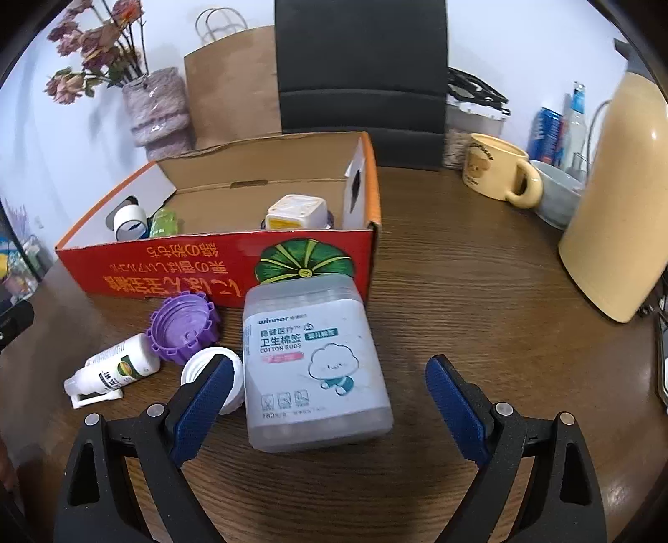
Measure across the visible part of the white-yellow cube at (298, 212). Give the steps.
Real size ≈ 5.4 cm
Edges: (267, 212), (329, 212)
Apparent size = 329 − 267 = 62 px
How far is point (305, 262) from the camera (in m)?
0.14
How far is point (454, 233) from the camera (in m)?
0.24
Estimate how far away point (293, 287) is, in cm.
13.3
